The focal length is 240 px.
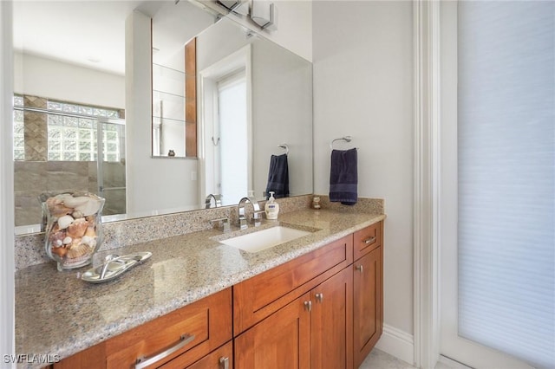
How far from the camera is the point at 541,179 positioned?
1.18 m

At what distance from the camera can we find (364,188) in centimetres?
166

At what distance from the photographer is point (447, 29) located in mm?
1416

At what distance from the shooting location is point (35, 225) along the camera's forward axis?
0.80m

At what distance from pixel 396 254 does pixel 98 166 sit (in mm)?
1663

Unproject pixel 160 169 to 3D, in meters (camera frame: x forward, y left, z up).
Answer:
(1.13, 0.55, 0.07)

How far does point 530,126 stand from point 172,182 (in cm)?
180

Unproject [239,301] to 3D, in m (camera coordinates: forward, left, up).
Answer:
(0.71, 0.11, -0.35)

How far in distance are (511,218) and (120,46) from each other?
2.03 m

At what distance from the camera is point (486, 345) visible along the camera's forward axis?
1369 mm

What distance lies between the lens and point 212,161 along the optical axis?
4.47 ft

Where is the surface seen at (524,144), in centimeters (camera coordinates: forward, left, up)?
(122, -125, 20)

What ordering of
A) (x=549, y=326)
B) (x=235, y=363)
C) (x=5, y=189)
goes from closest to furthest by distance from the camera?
(x=5, y=189) → (x=235, y=363) → (x=549, y=326)

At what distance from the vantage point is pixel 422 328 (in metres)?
1.44

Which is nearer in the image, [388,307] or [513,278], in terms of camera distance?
[513,278]

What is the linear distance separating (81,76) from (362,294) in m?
1.62

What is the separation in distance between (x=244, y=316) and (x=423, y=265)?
120 centimetres

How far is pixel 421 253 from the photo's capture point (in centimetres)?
144

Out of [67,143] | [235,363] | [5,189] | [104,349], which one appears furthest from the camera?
[67,143]

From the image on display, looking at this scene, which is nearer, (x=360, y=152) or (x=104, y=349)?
(x=104, y=349)

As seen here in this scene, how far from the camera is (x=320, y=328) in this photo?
1016 mm

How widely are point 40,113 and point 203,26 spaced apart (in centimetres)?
86
